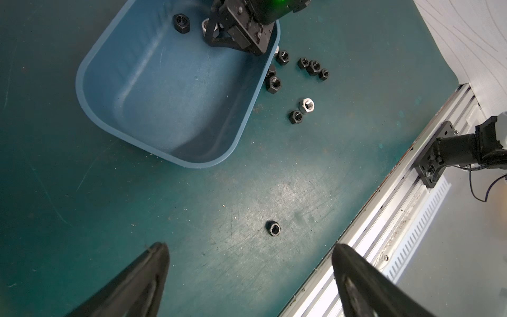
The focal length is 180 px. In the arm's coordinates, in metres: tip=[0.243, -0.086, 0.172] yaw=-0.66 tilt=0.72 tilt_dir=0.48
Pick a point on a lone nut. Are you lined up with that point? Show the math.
Lone nut: pixel (273, 228)
Spot straight below the gripper: (210, 213)
Offset right in the picture ≈ 0.096 m
Offset up in the picture ≈ -0.026 m
Picture right, in the arm's axes = (cos(yaw), sin(yaw)) = (cos(-0.66), sin(-0.66)) = (0.790, -0.613)
Picture up, in the arm's axes = (-sin(yaw), cos(yaw)) = (0.613, 0.790)
Move = offset right × picture right + offset up × picture up = 0.096 × (0.790, -0.613) + (-0.026) × (0.613, 0.790) = (0.060, -0.079) m
Target = tip + move = (0.243, -0.086) + (0.060, -0.079) = (0.303, -0.165) m
Distance to move = √(0.060² + (-0.079)²) = 0.099 m
Lined up (within 0.02 m)? 0.099 ≥ 0.02, so no
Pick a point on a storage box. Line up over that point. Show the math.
Storage box: pixel (82, 90)
Spot straight below the gripper: (210, 213)
Offset right in the picture ≈ -0.127 m
Offset up in the picture ≈ 0.115 m
Picture right, in the arm's axes = (cos(yaw), sin(yaw)) = (cos(-0.66), sin(-0.66)) = (0.790, -0.613)
Picture up, in the arm's axes = (-sin(yaw), cos(yaw)) = (0.613, 0.790)
Move = offset right × picture right + offset up × picture up = -0.127 × (0.790, -0.613) + 0.115 × (0.613, 0.790) = (-0.030, 0.169) m
Target = tip + move = (0.243, -0.086) + (-0.030, 0.169) = (0.213, 0.083) m
Distance to move = √((-0.030)² + 0.169²) = 0.172 m
Already lined up (within 0.02 m)? 0.172 ≥ 0.02, so no
